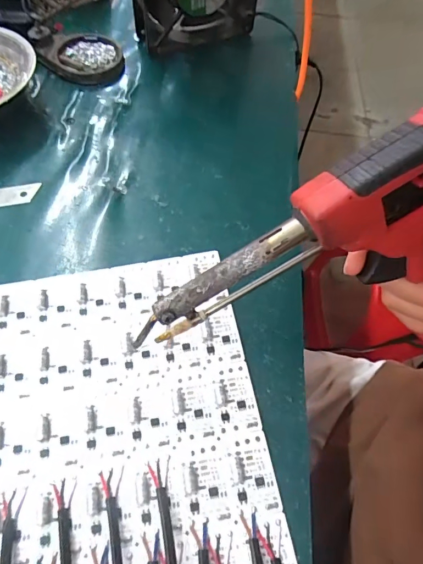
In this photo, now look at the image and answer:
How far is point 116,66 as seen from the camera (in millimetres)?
385

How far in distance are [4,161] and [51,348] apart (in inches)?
6.80

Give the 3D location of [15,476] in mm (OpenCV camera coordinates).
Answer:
(-106, 104, 219)

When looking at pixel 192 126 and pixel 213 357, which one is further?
pixel 192 126

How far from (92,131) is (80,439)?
0.25 m

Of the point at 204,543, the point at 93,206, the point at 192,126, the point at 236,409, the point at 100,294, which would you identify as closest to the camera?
the point at 204,543

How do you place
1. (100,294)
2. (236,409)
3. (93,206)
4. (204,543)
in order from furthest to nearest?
(93,206)
(100,294)
(236,409)
(204,543)

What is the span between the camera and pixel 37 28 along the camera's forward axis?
0.38 meters

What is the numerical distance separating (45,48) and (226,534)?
1.419 feet

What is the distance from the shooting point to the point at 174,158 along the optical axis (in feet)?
1.09

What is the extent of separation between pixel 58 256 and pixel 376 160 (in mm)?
213

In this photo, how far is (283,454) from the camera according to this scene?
235 millimetres

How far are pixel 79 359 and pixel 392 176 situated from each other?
19.9 centimetres

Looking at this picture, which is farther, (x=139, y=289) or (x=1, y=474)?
(x=139, y=289)

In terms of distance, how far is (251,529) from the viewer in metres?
0.22

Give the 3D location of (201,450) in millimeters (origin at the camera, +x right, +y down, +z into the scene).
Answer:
(-6, 93, 232)

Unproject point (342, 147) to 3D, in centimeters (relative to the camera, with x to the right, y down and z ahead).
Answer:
(44.4, -46.2, 137.5)

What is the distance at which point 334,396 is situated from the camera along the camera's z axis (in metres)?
0.44

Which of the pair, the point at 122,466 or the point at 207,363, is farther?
the point at 207,363

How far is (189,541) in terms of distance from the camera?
21.3 cm

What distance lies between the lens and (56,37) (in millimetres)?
395

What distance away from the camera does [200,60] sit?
40.8cm

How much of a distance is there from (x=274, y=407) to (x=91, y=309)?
130mm
